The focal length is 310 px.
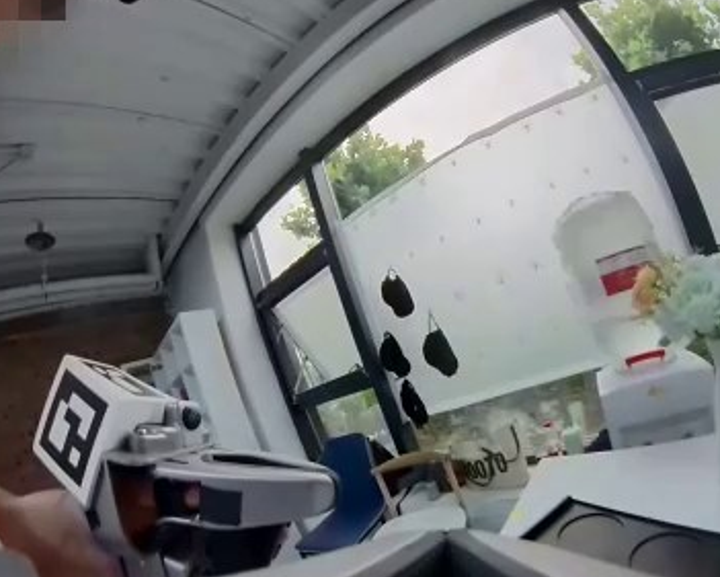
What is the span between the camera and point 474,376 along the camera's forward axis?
1430 millimetres

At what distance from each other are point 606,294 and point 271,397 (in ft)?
7.11

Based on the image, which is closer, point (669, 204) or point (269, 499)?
point (269, 499)

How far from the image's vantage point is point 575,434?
94.8cm

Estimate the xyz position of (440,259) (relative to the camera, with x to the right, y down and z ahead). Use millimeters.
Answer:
(399, -156, 1569)

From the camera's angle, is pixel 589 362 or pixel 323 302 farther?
pixel 323 302

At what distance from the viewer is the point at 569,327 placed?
3.792ft

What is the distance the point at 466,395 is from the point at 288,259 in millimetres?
1607

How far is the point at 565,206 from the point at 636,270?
0.74 meters

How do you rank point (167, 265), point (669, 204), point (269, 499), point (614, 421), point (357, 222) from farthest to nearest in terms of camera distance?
point (167, 265) > point (357, 222) > point (669, 204) > point (614, 421) > point (269, 499)

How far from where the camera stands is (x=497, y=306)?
1.37m

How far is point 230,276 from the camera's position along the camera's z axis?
2.44 meters

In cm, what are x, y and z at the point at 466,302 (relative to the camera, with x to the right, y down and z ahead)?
(51.8, 5.7, 146.9)

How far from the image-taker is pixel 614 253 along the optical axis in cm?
61.4

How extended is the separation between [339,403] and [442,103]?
1.95 m

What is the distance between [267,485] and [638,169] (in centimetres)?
159.2

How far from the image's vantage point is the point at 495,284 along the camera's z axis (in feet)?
4.54

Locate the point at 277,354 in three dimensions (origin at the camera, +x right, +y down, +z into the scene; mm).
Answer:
(-632, 474, 2355)

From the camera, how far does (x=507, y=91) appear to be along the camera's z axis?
138.1cm

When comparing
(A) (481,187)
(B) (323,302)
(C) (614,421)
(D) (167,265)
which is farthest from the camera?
(D) (167,265)

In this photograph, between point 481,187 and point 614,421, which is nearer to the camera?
point 614,421

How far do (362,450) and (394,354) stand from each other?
55.9cm

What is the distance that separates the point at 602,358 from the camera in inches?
41.35
